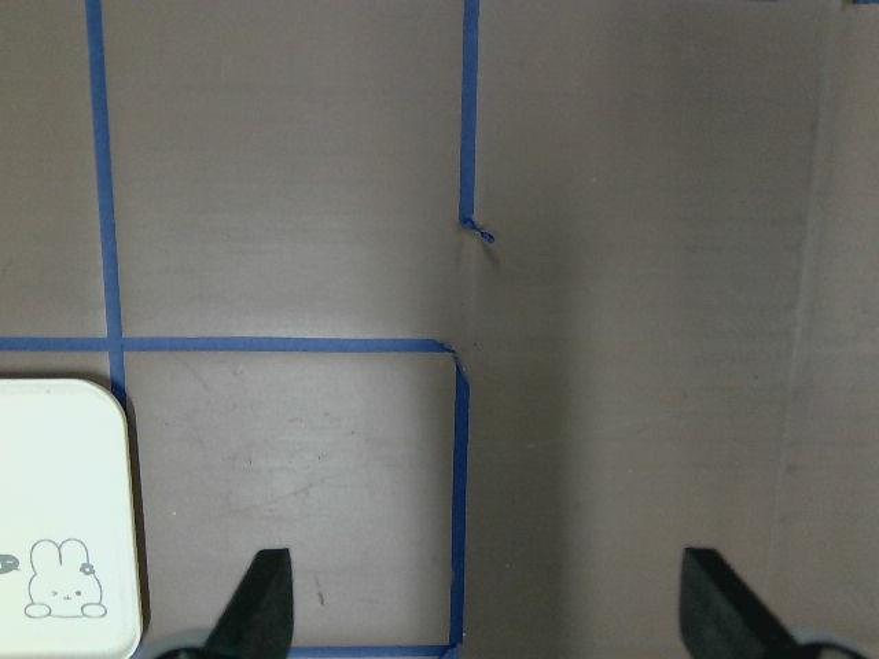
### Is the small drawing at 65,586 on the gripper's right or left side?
Left

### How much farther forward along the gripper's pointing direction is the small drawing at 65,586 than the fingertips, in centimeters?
28.6 cm

